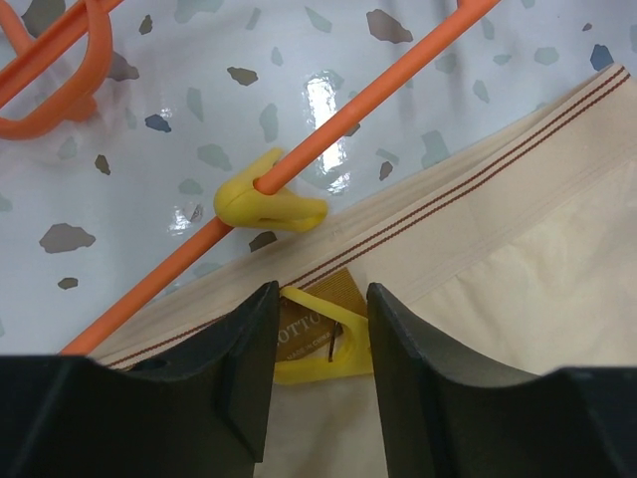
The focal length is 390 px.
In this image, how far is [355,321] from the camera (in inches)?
6.01

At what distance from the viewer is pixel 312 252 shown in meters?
0.16

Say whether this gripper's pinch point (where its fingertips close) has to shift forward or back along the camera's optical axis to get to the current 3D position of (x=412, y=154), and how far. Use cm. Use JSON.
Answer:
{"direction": "forward", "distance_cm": 2.0}

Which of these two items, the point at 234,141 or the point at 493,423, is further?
the point at 234,141

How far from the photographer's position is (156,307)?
0.15 m

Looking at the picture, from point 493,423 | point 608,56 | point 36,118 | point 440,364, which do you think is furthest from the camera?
point 608,56

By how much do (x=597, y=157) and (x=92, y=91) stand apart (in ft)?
0.65

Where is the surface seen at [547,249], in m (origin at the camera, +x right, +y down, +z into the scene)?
(0.095, 0.002, 0.166)

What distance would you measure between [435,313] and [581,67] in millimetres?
133

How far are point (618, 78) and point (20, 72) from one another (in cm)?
22.2

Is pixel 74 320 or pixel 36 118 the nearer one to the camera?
pixel 36 118

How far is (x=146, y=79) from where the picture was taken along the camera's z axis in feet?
0.53

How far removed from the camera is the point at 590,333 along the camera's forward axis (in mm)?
166

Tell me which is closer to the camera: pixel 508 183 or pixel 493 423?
pixel 493 423

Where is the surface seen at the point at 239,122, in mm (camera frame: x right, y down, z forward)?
(-37, -51, 164)

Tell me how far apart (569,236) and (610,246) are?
1.9 centimetres

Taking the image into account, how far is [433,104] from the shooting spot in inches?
6.75

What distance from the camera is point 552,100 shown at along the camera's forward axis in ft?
0.58

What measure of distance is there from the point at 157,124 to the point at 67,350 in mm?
92

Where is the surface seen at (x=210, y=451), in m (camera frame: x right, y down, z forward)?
(-0.020, 0.035, 0.065)

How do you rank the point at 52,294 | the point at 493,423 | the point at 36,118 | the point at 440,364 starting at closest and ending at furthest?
the point at 493,423
the point at 440,364
the point at 36,118
the point at 52,294

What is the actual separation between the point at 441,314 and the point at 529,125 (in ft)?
0.30

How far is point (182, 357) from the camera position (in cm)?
7.7

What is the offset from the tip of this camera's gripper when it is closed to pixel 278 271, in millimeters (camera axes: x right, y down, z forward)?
(-18, -7, 9)

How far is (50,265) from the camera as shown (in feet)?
0.51

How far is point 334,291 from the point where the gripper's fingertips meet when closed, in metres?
0.01

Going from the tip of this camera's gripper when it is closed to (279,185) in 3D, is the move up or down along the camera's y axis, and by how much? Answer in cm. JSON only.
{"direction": "up", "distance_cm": 3.6}
